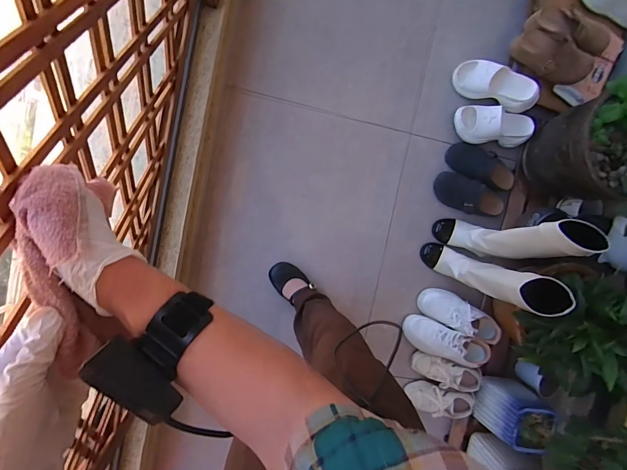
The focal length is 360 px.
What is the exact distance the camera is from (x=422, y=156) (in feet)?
3.727

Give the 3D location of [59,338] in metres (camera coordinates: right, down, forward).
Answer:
(-0.201, 0.082, 0.282)

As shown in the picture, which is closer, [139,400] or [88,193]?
[139,400]

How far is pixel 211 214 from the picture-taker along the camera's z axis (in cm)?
110.1

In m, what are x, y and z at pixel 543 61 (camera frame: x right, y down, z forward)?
(0.652, -0.492, 1.012)

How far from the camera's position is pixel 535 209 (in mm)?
1217

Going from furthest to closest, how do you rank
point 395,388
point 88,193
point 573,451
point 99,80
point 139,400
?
point 573,451
point 395,388
point 99,80
point 88,193
point 139,400

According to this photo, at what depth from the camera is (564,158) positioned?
0.964m

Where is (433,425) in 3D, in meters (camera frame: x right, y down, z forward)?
(0.423, 0.671, 1.257)

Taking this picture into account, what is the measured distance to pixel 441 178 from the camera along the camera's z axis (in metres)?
1.140

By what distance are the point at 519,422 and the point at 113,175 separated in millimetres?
1201

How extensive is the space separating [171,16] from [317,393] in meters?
0.615

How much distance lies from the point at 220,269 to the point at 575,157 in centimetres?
103.8

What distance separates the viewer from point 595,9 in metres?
1.067

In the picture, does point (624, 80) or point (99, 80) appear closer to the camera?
point (99, 80)

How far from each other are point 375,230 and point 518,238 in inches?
16.11

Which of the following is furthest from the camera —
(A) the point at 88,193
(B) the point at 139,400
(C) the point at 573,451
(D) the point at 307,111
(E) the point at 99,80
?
(D) the point at 307,111

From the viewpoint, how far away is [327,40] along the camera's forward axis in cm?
105.3

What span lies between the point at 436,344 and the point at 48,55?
1157 millimetres

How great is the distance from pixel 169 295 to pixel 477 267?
37.61 inches

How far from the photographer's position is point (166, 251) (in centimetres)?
91.9

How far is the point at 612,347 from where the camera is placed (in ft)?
2.710

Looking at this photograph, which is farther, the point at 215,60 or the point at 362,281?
the point at 362,281
